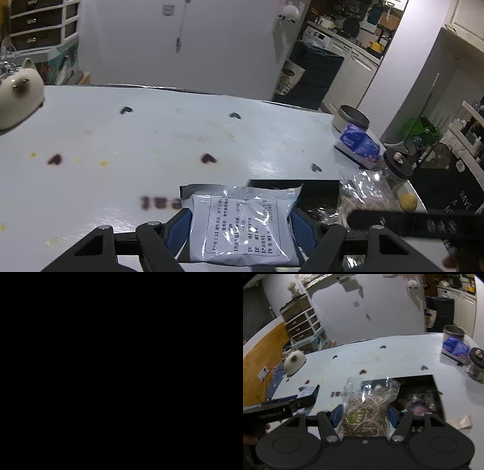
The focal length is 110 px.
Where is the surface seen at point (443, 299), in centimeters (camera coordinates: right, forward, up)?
(84.6, 76.2, 87.0)

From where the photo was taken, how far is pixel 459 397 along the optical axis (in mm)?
255

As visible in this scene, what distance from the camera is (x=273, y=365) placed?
39.50 inches

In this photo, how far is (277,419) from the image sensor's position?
0.353 ft

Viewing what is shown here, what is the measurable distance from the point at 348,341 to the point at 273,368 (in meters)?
1.022

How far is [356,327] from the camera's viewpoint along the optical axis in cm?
118.3

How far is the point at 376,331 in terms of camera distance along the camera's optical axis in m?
1.179

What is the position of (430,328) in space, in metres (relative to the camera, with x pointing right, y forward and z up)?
(0.748, 1.052, 0.580)

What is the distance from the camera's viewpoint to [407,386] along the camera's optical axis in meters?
0.312

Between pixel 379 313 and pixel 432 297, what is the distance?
2.150 feet

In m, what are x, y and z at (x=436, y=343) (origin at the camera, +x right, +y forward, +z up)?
(0.335, 0.439, 0.167)

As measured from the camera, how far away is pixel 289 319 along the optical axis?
0.919 m

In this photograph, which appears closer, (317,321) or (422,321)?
(422,321)

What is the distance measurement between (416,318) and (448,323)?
1.453 feet

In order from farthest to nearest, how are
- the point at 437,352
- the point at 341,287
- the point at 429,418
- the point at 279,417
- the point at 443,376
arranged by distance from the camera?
the point at 341,287
the point at 437,352
the point at 443,376
the point at 279,417
the point at 429,418

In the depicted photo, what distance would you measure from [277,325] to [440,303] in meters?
2.018

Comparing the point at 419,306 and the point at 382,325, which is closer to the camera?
the point at 419,306

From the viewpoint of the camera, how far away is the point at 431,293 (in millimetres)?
1966

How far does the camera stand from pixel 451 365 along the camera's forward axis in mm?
338

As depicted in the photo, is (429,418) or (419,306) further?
(419,306)

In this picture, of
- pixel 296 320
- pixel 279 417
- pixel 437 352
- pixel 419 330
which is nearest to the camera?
pixel 279 417

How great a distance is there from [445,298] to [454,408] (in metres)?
1.275

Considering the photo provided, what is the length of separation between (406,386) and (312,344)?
3.494ft
